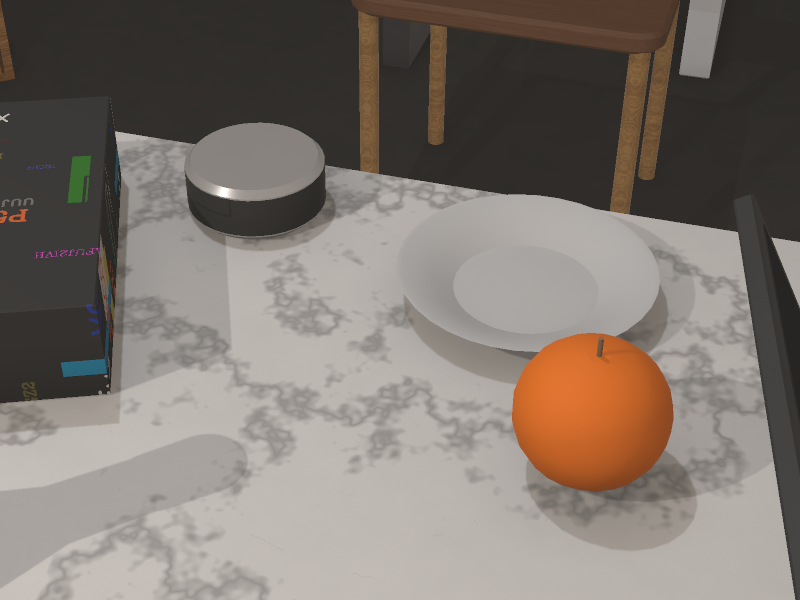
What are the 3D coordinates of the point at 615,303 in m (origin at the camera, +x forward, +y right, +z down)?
(0.745, 0.119, 0.002)

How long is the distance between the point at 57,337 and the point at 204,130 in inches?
71.63

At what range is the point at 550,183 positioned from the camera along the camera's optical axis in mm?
2320

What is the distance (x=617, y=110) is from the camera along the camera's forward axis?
8.263 ft

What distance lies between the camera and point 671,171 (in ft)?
7.722

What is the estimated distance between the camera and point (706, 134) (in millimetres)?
2453

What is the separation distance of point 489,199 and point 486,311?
3.59 inches

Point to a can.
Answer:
(255, 180)

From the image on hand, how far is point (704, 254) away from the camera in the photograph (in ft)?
2.621

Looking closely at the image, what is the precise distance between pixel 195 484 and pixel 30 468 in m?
0.082

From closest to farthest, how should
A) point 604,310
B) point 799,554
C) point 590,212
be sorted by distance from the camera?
point 799,554
point 604,310
point 590,212

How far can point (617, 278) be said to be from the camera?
763mm

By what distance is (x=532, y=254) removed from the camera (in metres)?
0.791

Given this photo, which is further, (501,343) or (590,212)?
(590,212)

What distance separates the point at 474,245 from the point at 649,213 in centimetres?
150.9

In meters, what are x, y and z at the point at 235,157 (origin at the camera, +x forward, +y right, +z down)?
(0.814, -0.099, -0.086)

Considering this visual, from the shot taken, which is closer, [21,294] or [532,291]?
[21,294]

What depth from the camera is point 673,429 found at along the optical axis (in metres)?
0.680
